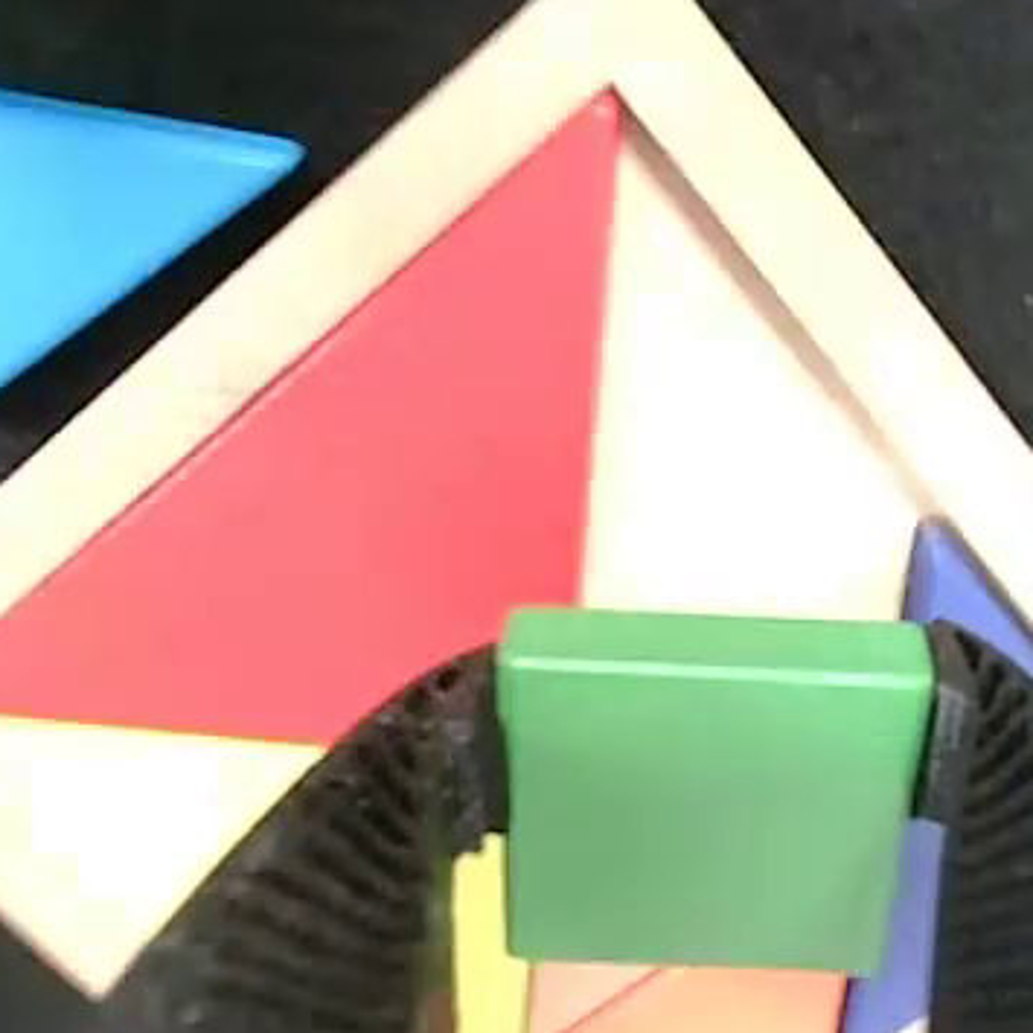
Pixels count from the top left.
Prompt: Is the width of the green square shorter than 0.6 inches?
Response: no

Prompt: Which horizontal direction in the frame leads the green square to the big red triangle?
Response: left

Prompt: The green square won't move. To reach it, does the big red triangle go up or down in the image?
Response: down

